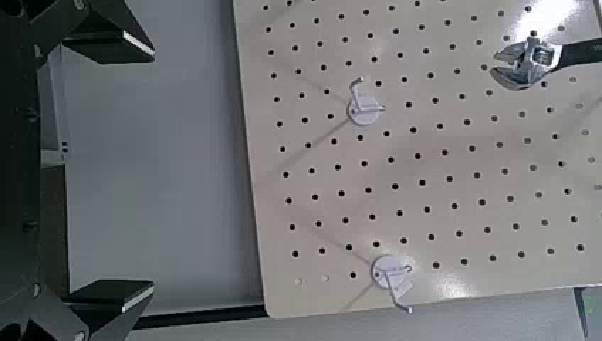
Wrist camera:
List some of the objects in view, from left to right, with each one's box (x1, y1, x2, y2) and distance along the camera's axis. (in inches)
- white pegboard: [234, 0, 602, 318]; 13.3 in
- white hook: [348, 77, 386, 126]; 13.3 in
- white hook: [372, 254, 413, 313]; 12.6 in

